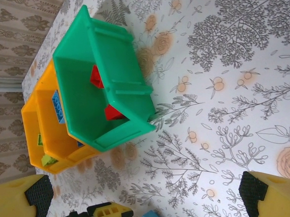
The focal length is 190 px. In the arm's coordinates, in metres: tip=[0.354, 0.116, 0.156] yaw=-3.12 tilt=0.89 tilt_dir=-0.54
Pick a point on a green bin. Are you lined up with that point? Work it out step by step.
Green bin: at (130, 96)
Going straight down, the gripper lands at: (247, 141)
Offset right in the image ≈ -0.117 m
Offset up in the image ≈ 0.050 m
Image right, in the arm's axes = (cos(yaw), sin(yaw)) = (cos(-3.12), sin(-3.12)) = (-1.000, -0.022)
Image up, in the arm's axes = (-sin(yaw), cos(yaw)) = (0.022, -1.000)
Move = offset right * image right + offset up * image up = -0.117 * (-1.000, -0.022) + 0.050 * (0.022, -1.000) = (0.118, -0.047) m
Target = tip + move = (0.354, 0.116) + (0.118, -0.047) = (0.472, 0.069) m
Length of the move = sqrt(0.118^2 + (-0.047)^2) = 0.127 m
Lined up (within 0.02 m)? 0.127 >= 0.02, so no
